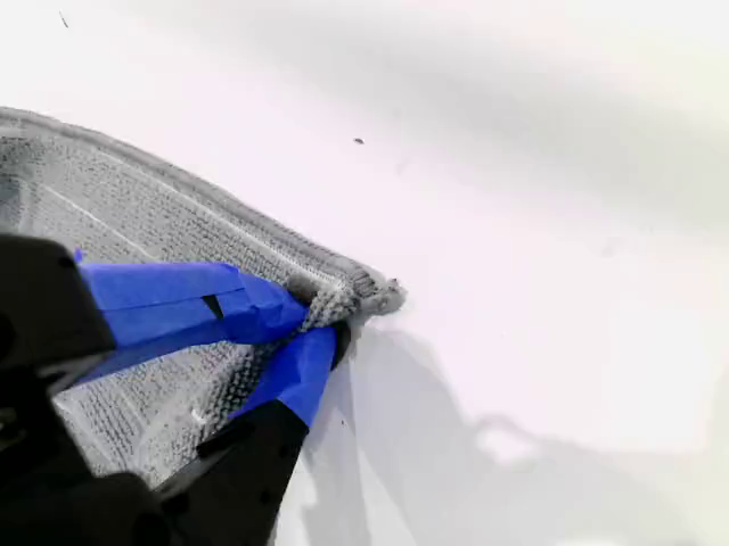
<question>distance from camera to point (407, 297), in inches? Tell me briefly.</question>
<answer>Point (407, 297) lies at roughly 5.4 inches from the camera.</answer>
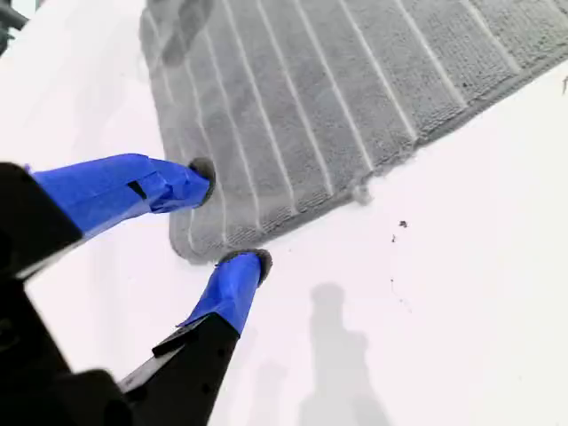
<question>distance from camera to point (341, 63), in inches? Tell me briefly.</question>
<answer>Point (341, 63) lies at roughly 8.9 inches from the camera.</answer>
